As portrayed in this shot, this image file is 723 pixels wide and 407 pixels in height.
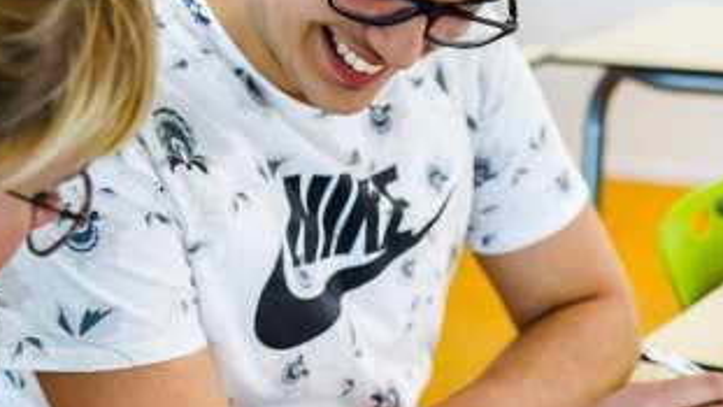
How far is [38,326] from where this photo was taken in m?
1.09

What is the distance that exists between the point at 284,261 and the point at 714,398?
0.36m

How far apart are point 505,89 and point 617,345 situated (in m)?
0.27

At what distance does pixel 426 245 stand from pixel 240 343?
0.74 ft

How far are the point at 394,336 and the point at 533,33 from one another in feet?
11.1

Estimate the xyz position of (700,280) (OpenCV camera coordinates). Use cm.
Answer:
(42, 9, 179)

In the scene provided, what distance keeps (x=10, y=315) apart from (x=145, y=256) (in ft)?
0.35

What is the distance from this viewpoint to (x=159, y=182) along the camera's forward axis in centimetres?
115

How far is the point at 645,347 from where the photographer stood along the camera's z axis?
1436 mm

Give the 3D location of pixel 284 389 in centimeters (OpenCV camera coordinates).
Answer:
(-6, 16, 124)

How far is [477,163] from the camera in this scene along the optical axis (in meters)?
1.45

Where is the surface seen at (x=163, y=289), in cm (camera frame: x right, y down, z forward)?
(-15, 6, 111)

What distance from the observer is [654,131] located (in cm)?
448

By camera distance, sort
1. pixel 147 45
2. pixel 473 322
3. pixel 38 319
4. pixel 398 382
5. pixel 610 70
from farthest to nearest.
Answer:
pixel 473 322 → pixel 610 70 → pixel 398 382 → pixel 38 319 → pixel 147 45

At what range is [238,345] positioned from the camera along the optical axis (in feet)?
3.94

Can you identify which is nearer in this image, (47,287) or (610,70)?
(47,287)

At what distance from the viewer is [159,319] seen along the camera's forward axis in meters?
1.10

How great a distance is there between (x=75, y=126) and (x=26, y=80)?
1.6 inches

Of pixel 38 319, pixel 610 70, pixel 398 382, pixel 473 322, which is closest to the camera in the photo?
pixel 38 319

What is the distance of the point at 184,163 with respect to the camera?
117 centimetres

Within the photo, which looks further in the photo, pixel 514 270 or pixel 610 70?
pixel 610 70

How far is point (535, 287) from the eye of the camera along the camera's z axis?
1.49 meters

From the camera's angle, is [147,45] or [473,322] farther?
[473,322]
